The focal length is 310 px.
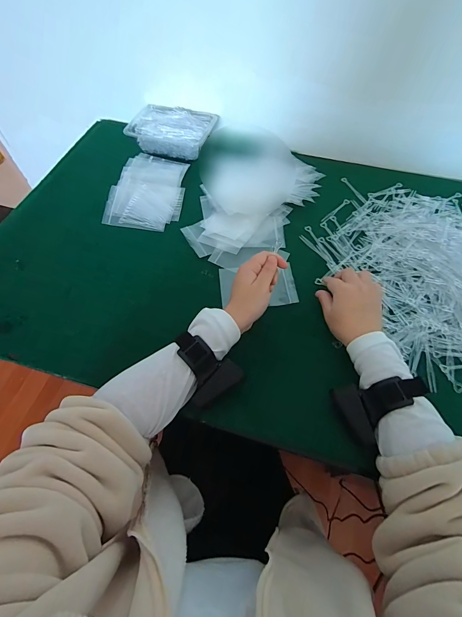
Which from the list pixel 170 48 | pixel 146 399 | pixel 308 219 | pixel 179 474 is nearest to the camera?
pixel 146 399

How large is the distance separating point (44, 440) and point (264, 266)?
322 millimetres

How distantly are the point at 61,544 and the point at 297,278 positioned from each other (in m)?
0.438

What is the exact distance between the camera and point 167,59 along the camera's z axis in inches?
33.64

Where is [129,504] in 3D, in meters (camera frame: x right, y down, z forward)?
(-0.098, 0.189, 0.299)

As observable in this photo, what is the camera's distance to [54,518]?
24.3 centimetres

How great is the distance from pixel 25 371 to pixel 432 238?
1.456m

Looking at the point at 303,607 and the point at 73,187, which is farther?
the point at 73,187

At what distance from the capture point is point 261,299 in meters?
0.415

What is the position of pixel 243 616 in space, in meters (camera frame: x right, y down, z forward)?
(0.011, 0.251, 0.255)

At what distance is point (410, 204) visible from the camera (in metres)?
0.581

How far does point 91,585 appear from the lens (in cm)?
21.8

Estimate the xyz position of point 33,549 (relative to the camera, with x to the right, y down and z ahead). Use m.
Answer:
(-0.146, 0.178, 0.229)

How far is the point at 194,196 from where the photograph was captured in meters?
0.604

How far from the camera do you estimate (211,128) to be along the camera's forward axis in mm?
654

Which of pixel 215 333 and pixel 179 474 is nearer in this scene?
pixel 215 333

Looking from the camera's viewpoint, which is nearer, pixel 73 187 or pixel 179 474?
pixel 179 474

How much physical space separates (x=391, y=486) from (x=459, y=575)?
0.087 m

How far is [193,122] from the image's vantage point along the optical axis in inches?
25.61

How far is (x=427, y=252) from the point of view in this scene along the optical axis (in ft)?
1.690

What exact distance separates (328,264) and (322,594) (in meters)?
0.422

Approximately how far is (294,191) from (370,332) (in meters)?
0.337

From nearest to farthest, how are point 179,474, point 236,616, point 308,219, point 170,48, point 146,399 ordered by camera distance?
point 236,616, point 146,399, point 179,474, point 308,219, point 170,48
